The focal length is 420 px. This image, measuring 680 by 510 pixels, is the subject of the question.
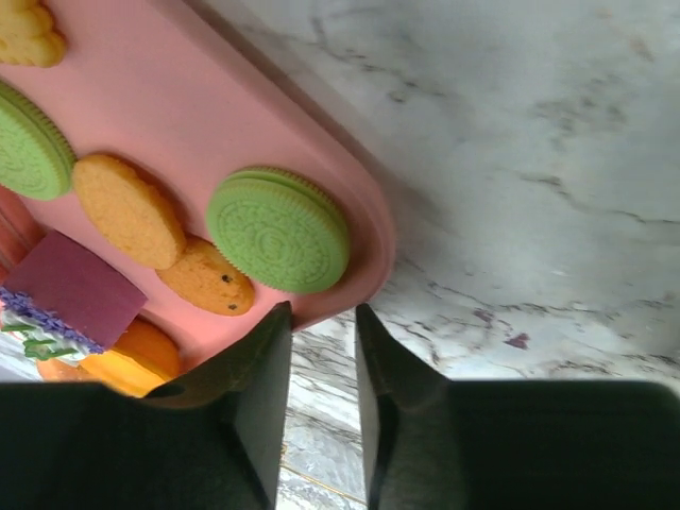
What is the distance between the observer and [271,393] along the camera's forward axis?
98 mm

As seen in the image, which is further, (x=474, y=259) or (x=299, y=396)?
(x=299, y=396)

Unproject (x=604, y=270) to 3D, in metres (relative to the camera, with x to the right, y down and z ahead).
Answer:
(0.068, 0.003, 0.107)

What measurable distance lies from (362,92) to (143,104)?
5.8cm

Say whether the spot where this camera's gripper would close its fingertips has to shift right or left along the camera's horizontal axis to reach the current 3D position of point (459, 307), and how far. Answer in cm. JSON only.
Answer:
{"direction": "right", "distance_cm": 4.5}

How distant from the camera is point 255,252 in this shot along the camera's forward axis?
0.403ft

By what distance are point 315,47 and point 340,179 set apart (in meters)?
0.029

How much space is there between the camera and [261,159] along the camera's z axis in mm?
107

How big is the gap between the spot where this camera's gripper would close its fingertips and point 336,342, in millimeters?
34

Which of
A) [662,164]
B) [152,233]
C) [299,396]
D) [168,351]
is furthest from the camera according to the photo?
[299,396]

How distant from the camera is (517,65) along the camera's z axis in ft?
0.255

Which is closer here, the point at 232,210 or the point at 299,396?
the point at 232,210

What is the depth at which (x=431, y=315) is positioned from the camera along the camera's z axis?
0.469ft

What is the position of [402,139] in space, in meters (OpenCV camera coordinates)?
(0.014, -0.028, 0.097)

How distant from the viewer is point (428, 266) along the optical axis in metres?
0.125

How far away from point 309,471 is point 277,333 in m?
0.295

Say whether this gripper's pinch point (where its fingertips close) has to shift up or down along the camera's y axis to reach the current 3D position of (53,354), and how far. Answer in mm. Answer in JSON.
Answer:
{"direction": "down", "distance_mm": 22}

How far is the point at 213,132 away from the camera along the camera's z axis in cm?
10.5

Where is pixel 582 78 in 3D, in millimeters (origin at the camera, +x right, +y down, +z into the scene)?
(44, -34, 76)

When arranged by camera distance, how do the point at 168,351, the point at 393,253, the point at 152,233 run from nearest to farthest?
1. the point at 393,253
2. the point at 152,233
3. the point at 168,351

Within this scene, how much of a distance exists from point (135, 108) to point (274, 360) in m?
0.075

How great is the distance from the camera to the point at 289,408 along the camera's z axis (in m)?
0.257

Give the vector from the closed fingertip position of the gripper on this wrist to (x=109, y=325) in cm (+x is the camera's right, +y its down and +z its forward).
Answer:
(-9.3, 0.9, 2.7)

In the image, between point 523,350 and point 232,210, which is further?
point 523,350

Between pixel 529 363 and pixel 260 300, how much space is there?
0.331 feet

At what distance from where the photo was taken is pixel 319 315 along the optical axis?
14.0 centimetres

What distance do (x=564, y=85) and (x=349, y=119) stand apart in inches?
1.76
